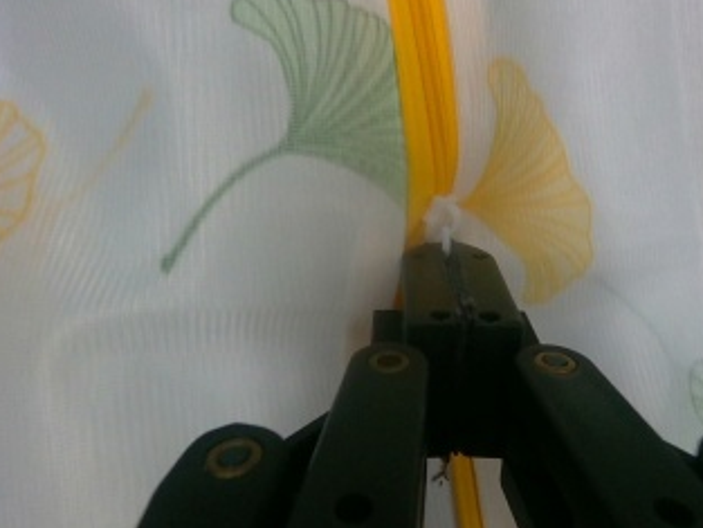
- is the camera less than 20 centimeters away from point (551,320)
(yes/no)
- Yes.
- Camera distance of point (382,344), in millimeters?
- 76 millimeters.
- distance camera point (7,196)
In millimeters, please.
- 118 millimeters.
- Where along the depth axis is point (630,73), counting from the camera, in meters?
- 0.131 meters.
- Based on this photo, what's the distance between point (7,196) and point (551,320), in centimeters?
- 13.3 centimeters.
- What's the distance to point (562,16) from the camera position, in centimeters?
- 12.8 centimeters.
